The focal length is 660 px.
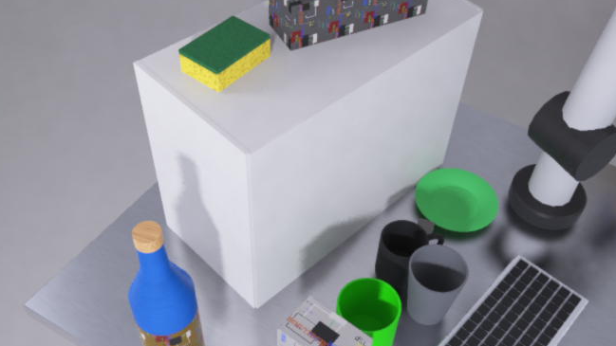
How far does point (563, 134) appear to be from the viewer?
99.5 centimetres

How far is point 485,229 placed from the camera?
3.622 feet

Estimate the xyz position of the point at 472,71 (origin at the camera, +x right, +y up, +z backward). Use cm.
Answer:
(70.5, 43.7, -281.9)

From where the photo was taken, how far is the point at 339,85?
2.745ft

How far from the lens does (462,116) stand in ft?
4.261

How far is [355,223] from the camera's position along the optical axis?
1.071m

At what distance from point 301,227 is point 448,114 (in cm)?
33.5

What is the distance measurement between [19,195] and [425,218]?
1.635 meters

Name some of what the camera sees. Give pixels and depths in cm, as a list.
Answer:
- sponge (225, 53): 81.6 cm
- bottle (166, 313): 76.1 cm

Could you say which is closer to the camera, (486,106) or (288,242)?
(288,242)

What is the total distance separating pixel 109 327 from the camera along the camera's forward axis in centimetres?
96.2

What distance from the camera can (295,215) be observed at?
2.981 ft

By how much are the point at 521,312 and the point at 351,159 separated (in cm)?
35.0

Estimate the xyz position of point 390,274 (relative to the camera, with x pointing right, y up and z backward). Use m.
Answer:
(0.126, -0.155, -0.997)

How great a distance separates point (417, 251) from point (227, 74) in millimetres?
366

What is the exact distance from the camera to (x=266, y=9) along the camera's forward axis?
3.093 ft
